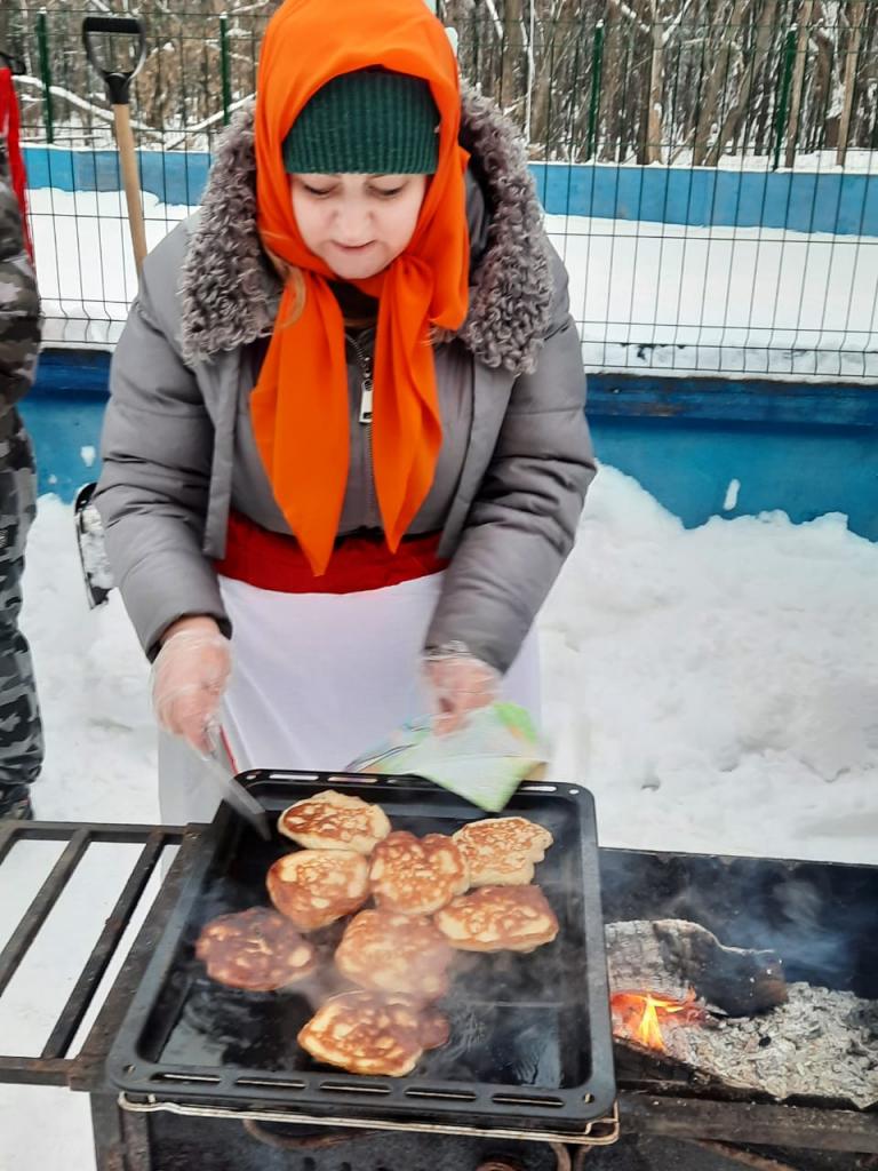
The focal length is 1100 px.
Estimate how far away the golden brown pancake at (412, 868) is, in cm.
158.4
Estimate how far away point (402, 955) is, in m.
1.457
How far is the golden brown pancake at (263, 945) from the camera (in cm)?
143.0
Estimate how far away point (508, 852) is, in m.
1.613
